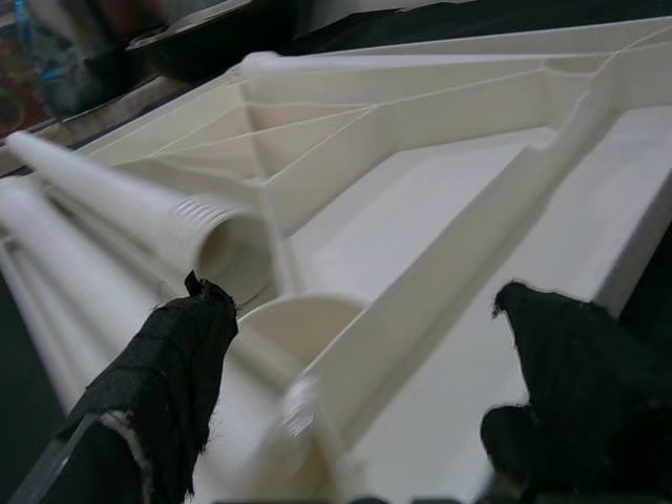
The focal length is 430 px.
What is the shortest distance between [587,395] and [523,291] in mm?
30

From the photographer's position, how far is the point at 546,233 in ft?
0.529

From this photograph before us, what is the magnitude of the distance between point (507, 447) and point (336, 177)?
186mm

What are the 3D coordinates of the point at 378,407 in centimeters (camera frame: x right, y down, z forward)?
(1.1, 4.6, 12.9)

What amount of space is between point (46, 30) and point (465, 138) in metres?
0.888

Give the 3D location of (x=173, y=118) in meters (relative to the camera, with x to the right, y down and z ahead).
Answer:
(-0.155, -0.126, 0.396)

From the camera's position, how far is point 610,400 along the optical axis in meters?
0.063

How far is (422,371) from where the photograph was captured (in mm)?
134

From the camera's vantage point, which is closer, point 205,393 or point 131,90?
point 205,393

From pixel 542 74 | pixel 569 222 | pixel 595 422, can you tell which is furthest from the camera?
pixel 542 74

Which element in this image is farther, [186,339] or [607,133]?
[607,133]

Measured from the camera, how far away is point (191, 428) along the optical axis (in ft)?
0.245

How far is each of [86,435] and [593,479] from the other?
0.248 ft

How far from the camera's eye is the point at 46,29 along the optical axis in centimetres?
78.8

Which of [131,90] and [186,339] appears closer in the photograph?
[186,339]

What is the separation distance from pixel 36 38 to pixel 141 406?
38.97 inches

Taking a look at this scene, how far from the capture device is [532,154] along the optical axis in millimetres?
174

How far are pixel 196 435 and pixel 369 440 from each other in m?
0.059

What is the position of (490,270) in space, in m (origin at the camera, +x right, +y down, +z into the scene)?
(0.055, 0.006, 0.158)

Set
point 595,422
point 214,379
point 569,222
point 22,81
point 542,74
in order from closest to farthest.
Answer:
1. point 595,422
2. point 214,379
3. point 569,222
4. point 542,74
5. point 22,81

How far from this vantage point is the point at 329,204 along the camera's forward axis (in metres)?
0.244

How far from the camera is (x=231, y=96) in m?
0.413

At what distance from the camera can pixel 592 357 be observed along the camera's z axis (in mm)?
67
